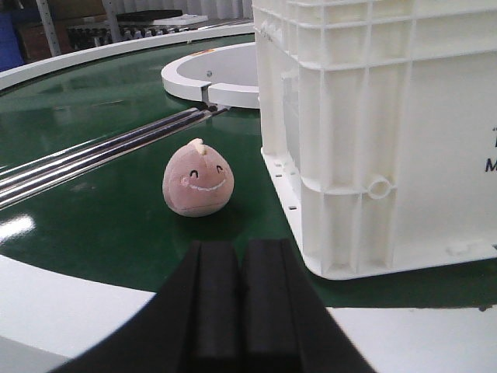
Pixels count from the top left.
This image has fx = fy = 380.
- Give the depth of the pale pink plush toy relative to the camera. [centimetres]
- around 39.1 centimeters
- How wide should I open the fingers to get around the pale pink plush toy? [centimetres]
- around 7.6 centimeters
